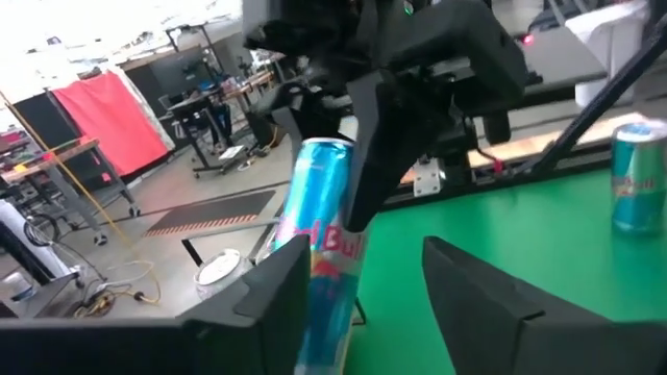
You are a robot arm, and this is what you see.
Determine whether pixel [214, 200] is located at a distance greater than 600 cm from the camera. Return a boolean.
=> False
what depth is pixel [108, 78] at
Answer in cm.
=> 456.5
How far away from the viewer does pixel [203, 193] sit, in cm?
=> 370.4
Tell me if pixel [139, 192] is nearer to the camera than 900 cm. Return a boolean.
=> True
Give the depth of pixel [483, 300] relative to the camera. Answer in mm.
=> 67
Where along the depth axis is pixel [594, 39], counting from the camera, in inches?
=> 89.5
